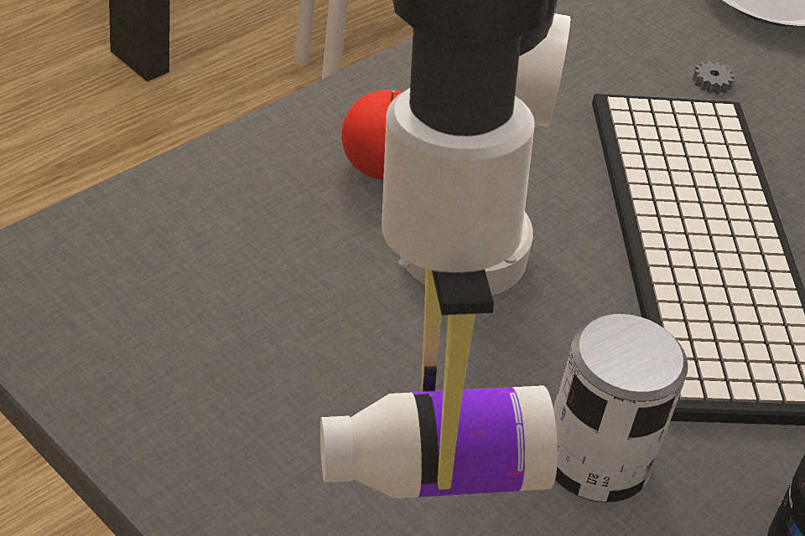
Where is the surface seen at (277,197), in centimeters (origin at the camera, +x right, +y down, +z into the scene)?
(-9.7, -5.5, 117.3)

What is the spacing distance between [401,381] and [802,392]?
0.932 ft

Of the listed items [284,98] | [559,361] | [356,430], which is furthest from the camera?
[284,98]

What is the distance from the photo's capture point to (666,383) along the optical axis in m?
0.925

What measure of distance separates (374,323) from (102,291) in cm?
19.6

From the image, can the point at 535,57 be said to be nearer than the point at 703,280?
Yes

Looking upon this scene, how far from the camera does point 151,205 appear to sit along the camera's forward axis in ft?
3.772

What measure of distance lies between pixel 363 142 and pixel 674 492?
0.360 metres

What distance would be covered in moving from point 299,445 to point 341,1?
1369 millimetres

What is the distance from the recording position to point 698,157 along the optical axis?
124.5 centimetres

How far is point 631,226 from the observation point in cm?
117.5

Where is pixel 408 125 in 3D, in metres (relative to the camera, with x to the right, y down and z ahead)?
(0.002, -0.055, 0.581)

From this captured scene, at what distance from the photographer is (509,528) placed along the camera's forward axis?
3.180 ft

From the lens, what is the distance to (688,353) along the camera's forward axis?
1077 millimetres

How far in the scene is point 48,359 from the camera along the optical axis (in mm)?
1027

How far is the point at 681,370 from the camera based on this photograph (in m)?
0.935

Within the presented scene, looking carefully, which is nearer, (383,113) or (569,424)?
(569,424)
